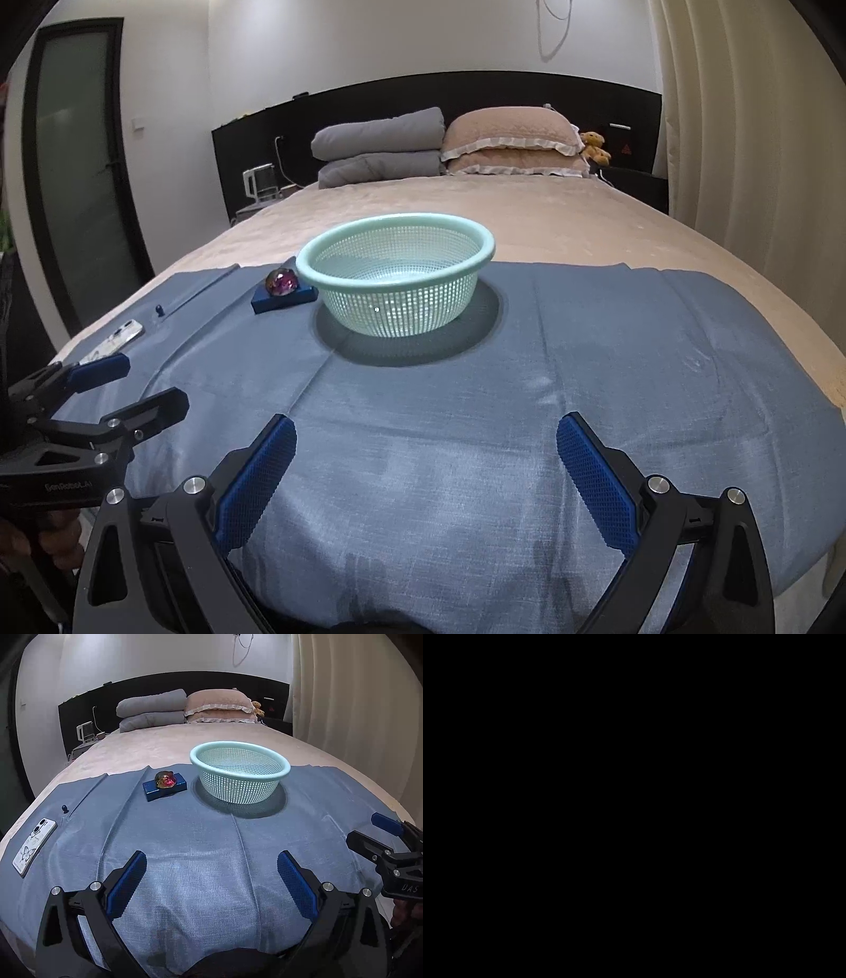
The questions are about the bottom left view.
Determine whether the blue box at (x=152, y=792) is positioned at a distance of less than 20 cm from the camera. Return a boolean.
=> False
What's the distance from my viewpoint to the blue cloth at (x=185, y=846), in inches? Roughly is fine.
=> Approximately 9 in.
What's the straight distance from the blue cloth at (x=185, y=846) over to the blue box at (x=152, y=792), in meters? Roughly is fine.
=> Close to 0.14 m.
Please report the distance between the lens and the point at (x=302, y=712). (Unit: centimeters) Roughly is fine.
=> The point at (x=302, y=712) sits about 127 cm away.
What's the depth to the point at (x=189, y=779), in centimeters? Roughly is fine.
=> Its depth is about 38 cm.
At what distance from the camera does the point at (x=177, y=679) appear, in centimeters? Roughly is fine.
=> Roughly 129 cm from the viewpoint.
